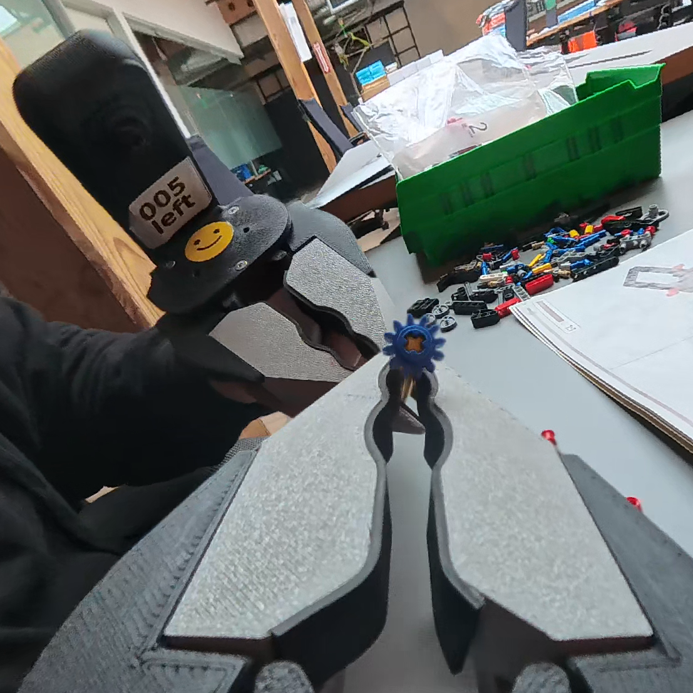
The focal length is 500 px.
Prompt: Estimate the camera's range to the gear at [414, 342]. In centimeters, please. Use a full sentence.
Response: In this image, the depth of the gear at [414, 342] is roughly 12 centimeters.

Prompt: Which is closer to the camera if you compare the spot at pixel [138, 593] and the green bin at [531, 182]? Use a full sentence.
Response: The spot at pixel [138, 593] and the green bin at [531, 182] differ in depth, and the closer of them is the spot at pixel [138, 593].

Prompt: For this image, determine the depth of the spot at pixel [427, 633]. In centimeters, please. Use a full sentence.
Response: Along the camera's viewing axis, the spot at pixel [427, 633] is 19 centimeters out.

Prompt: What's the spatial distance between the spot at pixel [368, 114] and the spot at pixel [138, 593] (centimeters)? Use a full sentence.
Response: The straight-line distance between the spot at pixel [368, 114] and the spot at pixel [138, 593] is 69 centimeters.

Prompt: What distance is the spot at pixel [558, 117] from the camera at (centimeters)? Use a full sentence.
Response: The spot at pixel [558, 117] appears at a camera distance of 51 centimeters.

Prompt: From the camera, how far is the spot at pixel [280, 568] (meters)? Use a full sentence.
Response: The spot at pixel [280, 568] lies at roughly 0.07 meters from the camera.

